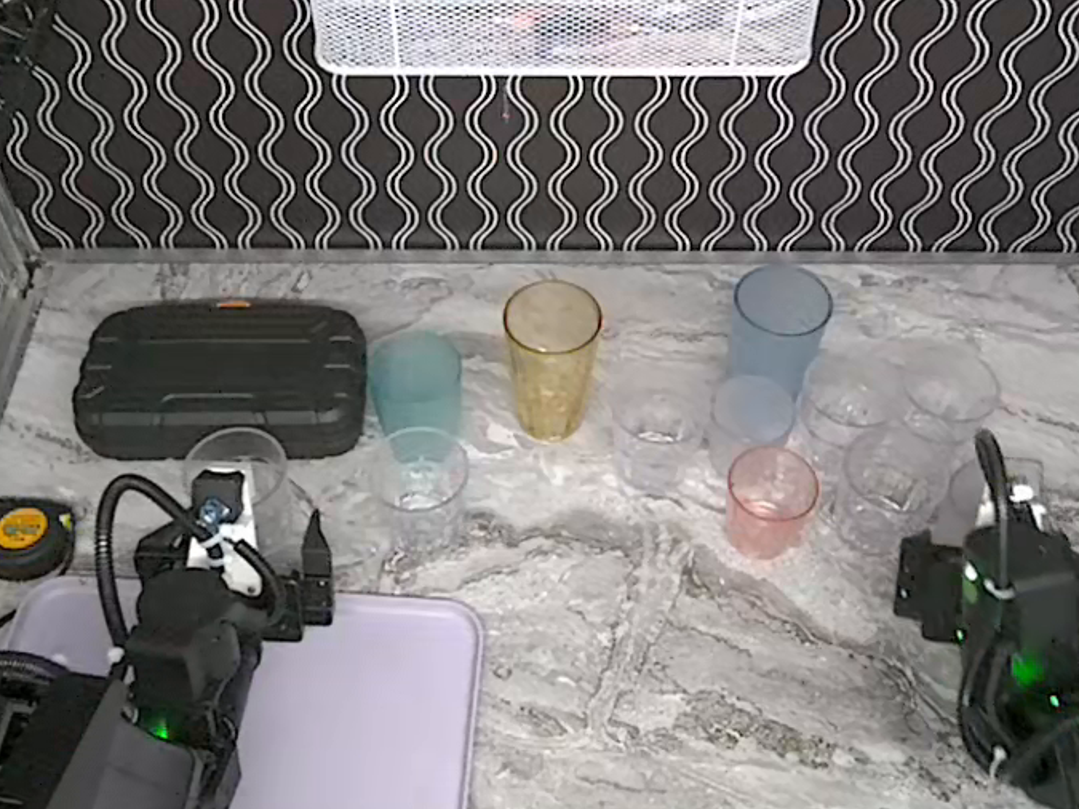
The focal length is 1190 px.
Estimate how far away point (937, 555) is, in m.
0.85
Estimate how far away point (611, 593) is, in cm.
98.6
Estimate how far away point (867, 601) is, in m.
0.99
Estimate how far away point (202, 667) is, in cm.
72.8
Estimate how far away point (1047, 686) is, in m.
0.73
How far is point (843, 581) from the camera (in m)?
1.00
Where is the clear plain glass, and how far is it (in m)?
(660, 418), 1.075 m
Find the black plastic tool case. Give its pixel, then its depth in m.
(290, 382), 1.025 m
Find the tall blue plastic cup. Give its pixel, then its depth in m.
(780, 314), 0.983 m
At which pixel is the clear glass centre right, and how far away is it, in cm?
(856, 414), 108.5 cm
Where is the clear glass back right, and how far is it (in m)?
(950, 387), 1.070 m
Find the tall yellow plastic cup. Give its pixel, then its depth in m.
(553, 347), 0.975 m
